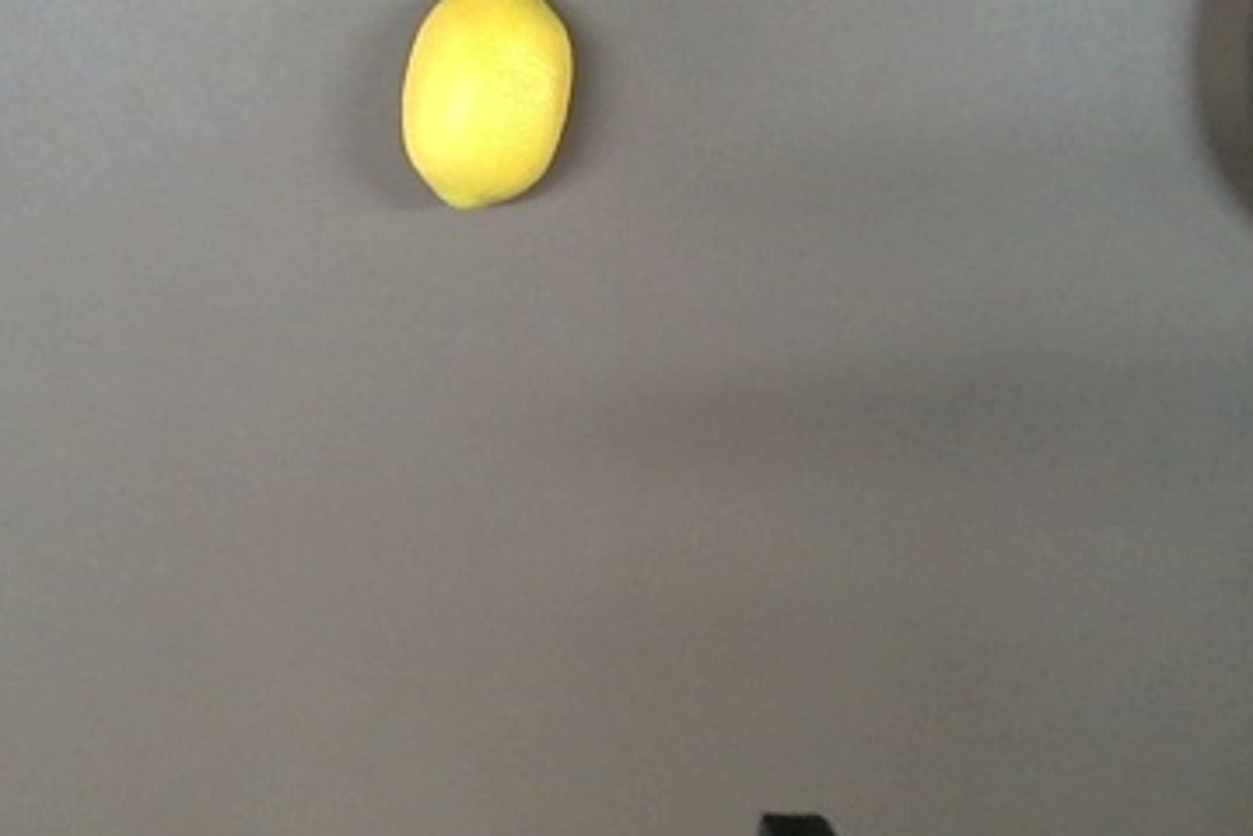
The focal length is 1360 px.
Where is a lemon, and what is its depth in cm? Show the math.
Location: (491, 54)
Edges: (404, 87), (568, 87)
Apparent size = 568 - 404 = 164 px
Real size ≈ 6.1 cm
Distance = focal length × real size / apparent size = 1360 × 6.1 / 164 = 50.6 cm
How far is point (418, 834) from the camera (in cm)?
62.3
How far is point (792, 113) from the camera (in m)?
0.550
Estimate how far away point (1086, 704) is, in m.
0.603
